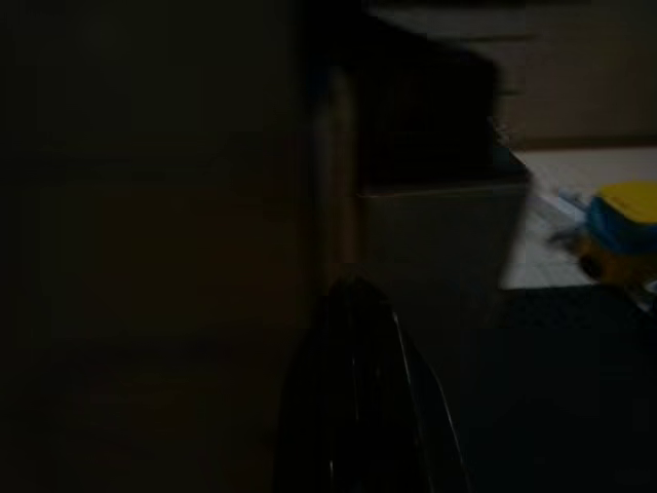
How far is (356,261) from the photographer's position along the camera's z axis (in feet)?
0.357

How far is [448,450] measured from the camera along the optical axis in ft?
0.212

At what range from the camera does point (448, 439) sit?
66 mm

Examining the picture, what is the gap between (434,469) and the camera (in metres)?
0.063

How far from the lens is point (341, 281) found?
106 mm
